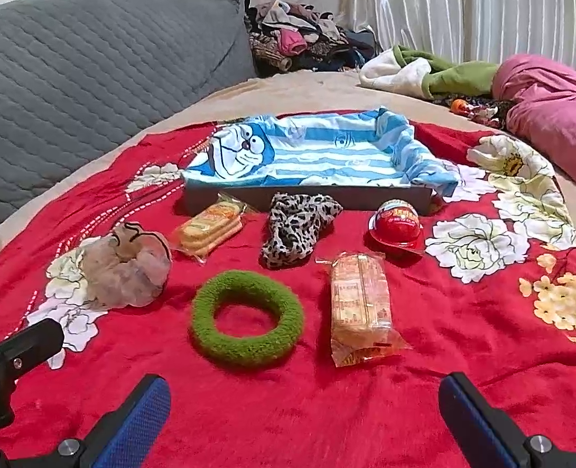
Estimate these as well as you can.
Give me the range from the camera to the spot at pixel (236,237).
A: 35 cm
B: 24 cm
A
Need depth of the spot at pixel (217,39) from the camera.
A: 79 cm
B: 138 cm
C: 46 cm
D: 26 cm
B
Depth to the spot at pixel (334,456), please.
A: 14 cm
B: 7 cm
A
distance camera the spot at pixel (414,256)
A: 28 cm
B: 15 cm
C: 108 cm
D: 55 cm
A
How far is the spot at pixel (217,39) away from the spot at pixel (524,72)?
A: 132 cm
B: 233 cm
A
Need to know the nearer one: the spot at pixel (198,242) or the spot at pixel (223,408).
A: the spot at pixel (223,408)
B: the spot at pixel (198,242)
A
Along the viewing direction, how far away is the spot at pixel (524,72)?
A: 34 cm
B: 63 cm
B
